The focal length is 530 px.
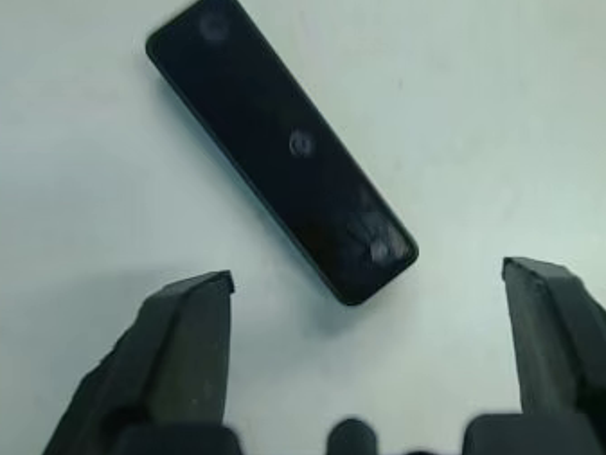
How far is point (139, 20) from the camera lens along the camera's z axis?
168 mm

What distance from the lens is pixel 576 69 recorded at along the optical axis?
6.49 inches

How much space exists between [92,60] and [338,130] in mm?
72

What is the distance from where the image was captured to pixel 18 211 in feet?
0.545

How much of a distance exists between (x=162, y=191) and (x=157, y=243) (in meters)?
0.015

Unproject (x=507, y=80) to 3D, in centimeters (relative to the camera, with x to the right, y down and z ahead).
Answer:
(6.3, -4.5, 16.5)

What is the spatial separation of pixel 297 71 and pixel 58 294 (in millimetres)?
96

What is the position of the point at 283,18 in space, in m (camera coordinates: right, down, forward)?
(-0.005, -0.060, 0.167)

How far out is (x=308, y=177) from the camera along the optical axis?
0.493ft

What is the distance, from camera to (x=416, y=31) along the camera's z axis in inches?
6.55

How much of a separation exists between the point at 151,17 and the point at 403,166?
0.084 m

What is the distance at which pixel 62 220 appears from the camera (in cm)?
16.6

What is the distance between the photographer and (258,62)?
0.152 m

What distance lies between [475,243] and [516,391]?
0.050 meters

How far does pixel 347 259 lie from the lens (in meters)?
0.149

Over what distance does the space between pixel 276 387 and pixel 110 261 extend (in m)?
0.062

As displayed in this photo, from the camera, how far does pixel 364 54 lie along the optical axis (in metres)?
0.166

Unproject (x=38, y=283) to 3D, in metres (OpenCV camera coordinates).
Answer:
(-0.077, 0.017, 0.165)
